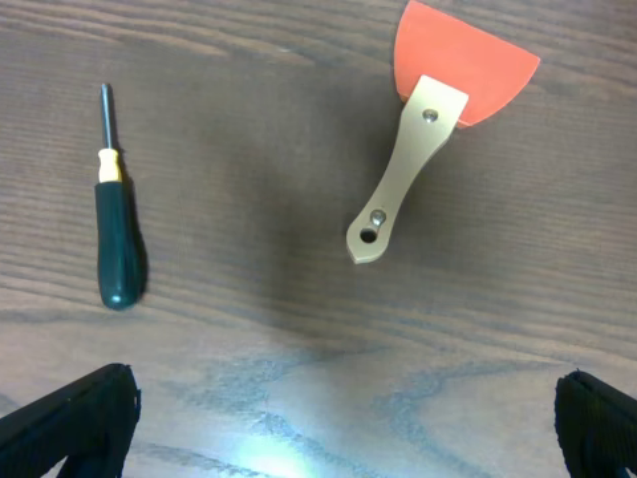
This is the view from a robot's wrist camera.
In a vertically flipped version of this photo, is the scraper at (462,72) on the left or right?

Right

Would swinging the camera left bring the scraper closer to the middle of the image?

No

